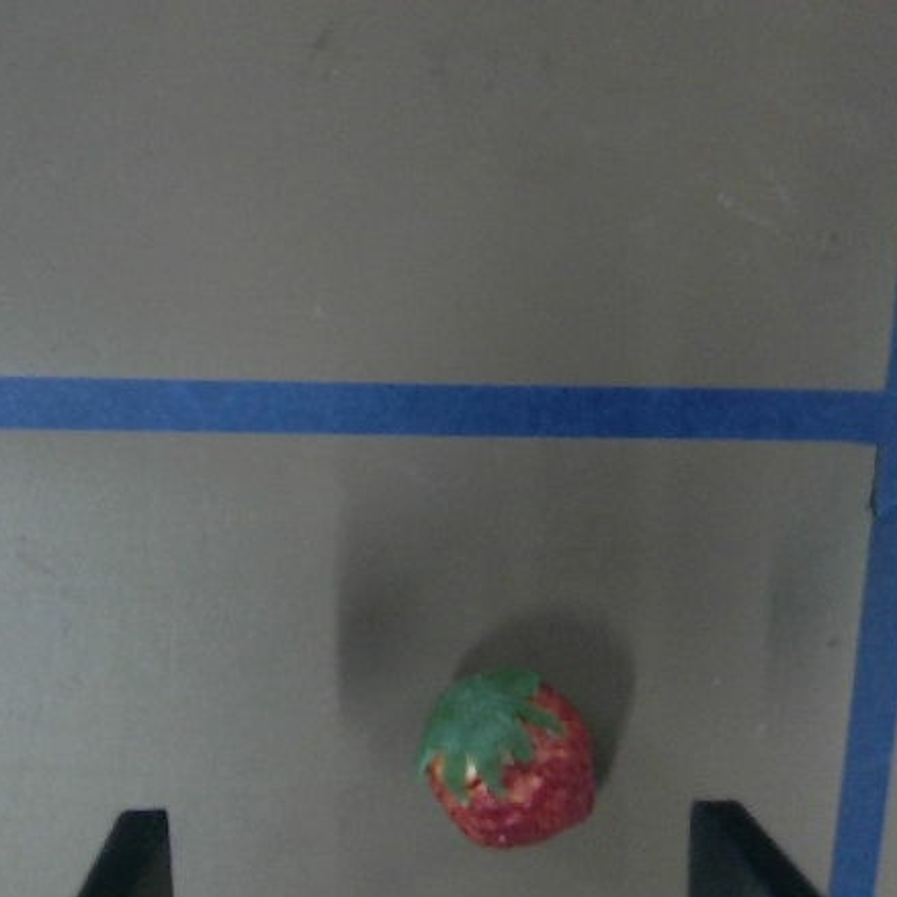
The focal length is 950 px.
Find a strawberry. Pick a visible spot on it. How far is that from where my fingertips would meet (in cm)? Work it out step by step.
Where the fingertips would meet: pixel (425, 837), depth ≈ 16.0 cm
Strawberry: pixel (506, 746), depth ≈ 16.4 cm
Forward = object depth - fingertip depth = 16.4 - 16.0 = 0.4 cm
Right of the fingertips ≈ 1.4 cm
Down from the fingertips ≈ -1.4 cm
Distance = √(forward² + right² + down²) = √(0.4² + 1.4² + (-1.4)²) = 2.0 cm
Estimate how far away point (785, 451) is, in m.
0.183
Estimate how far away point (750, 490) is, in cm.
18.4
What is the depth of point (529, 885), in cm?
19.8
